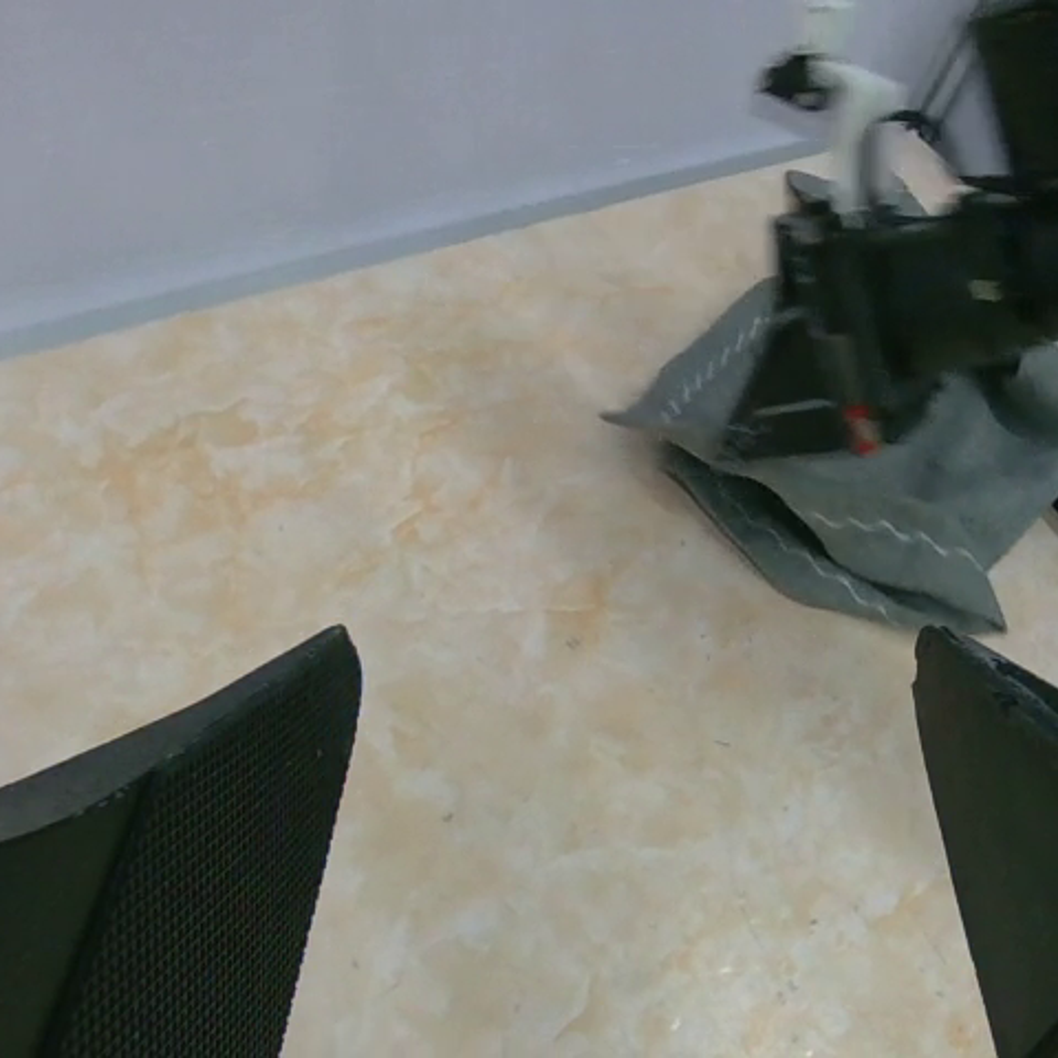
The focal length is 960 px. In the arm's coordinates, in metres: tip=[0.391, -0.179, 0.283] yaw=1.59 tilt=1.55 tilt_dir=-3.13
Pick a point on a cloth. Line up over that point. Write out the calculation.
Cloth: pixel (878, 534)
Where the gripper would land: (478, 1019)
Offset right in the image ≈ 0.184 m
Offset up in the image ≈ 0.237 m
Image right, in the arm's axes = (cos(yaw), sin(yaw)) = (cos(1.59), sin(1.59)) = (-0.019, 1.000)
Image up, in the arm's axes = (-sin(yaw), cos(yaw)) = (-1.000, -0.019)
Move = offset right × image right + offset up × image up = 0.184 × (-0.019, 1.000) + 0.237 × (-1.000, -0.019) = (-0.240, 0.179) m
Target = tip + move = (0.391, -0.179) + (-0.240, 0.179) = (0.151, 0.000) m
Length of the move = √((-0.240)² + 0.179²) = 0.299 m
Lined up to begin with (within 0.02 m)? 0.299 ≥ 0.02, so no
